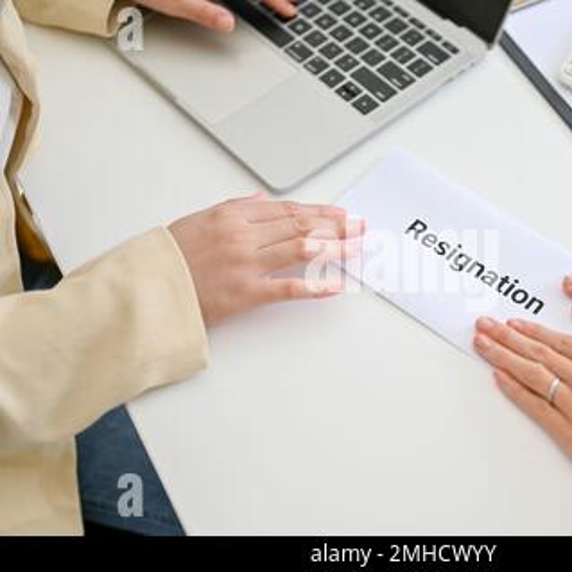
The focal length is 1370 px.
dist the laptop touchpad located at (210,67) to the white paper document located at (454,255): 249 mm
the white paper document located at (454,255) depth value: 957 mm
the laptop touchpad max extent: 125 mm
